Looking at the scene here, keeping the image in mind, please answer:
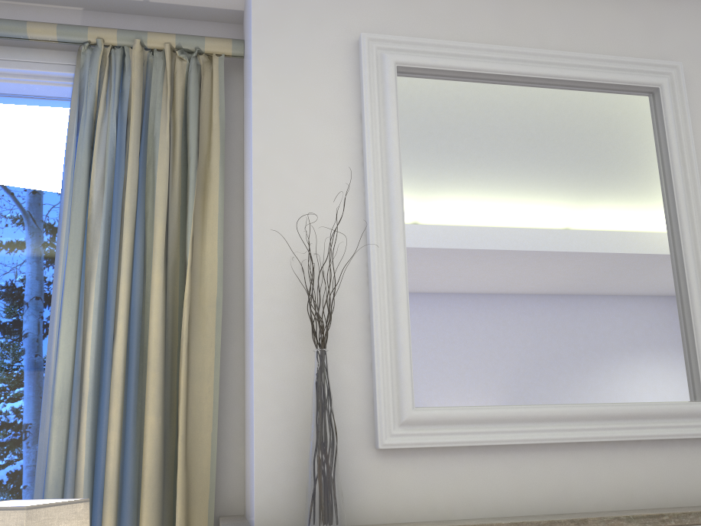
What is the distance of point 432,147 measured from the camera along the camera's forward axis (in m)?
1.58

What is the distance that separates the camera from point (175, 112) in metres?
1.82

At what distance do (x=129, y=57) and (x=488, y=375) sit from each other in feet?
4.12

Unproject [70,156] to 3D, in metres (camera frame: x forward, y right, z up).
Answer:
(1.76, -0.72, 0.27)

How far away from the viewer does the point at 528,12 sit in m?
1.75

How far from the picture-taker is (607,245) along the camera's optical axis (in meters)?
1.60

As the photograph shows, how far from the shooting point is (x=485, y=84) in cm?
165

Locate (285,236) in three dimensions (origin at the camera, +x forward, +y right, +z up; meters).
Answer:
(1.46, -0.14, 0.06)

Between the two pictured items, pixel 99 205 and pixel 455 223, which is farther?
pixel 99 205

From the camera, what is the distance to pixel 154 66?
1.84 m

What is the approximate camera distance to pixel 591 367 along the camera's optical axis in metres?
1.51

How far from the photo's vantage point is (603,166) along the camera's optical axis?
5.44ft

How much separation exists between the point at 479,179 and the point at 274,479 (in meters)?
0.81

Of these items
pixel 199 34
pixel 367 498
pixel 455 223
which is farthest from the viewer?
pixel 199 34

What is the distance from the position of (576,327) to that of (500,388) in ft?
0.77

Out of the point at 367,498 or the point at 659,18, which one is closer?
the point at 367,498

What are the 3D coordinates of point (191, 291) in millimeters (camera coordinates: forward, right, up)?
(1701, -400, -73)

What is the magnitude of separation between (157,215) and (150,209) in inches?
1.5

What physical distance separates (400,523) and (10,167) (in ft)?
4.53

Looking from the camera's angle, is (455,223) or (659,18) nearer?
(455,223)

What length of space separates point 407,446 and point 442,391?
0.14 m

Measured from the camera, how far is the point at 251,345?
1450mm

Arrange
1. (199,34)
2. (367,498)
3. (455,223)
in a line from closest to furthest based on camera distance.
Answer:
1. (367,498)
2. (455,223)
3. (199,34)
